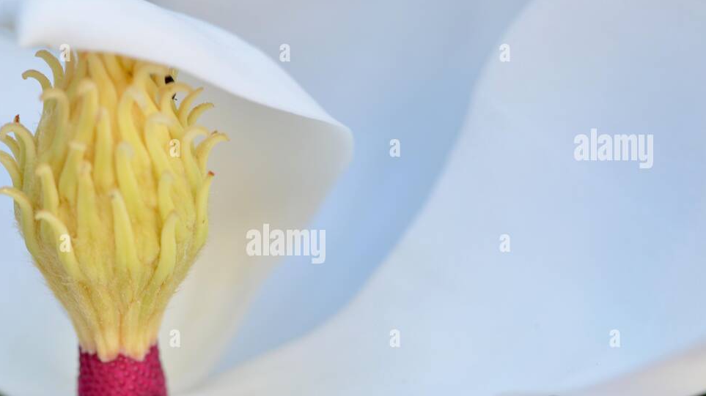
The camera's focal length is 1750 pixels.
Operator: Give me the depth of the fuzzy flower stalk. Answer in millimeters.
Robot: Approximately 244 mm.
Operator: What's the z-distance of the pink pistil cone from the camera? Answer in millimeters.
Robot: 262 mm, roughly.
